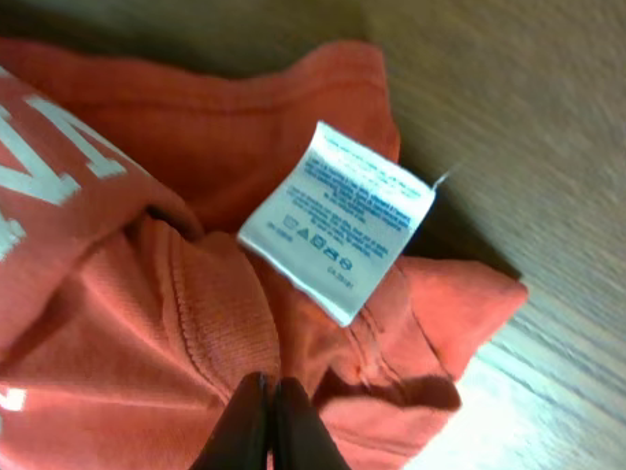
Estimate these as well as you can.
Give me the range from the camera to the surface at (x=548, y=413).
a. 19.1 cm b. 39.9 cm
a

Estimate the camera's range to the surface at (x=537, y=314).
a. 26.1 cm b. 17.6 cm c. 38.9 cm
b

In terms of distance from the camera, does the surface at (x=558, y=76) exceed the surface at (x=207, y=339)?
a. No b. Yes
b

